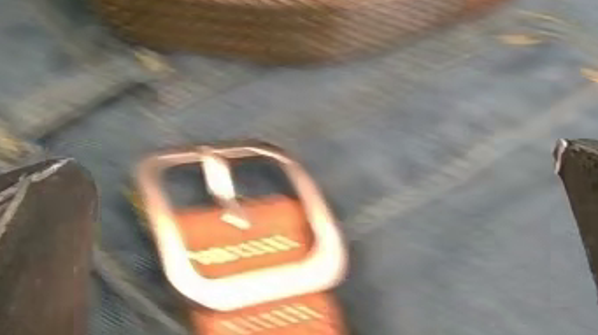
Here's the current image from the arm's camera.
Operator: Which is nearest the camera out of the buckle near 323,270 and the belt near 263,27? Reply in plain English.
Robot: Between the belt near 263,27 and the buckle near 323,270, the nearer to the camera turns out to be the buckle.
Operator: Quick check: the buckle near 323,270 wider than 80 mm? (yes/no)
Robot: No
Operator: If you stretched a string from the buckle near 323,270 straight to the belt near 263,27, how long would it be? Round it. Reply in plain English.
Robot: Going straight from the buckle near 323,270 to the belt near 263,27 covers 7 cm.
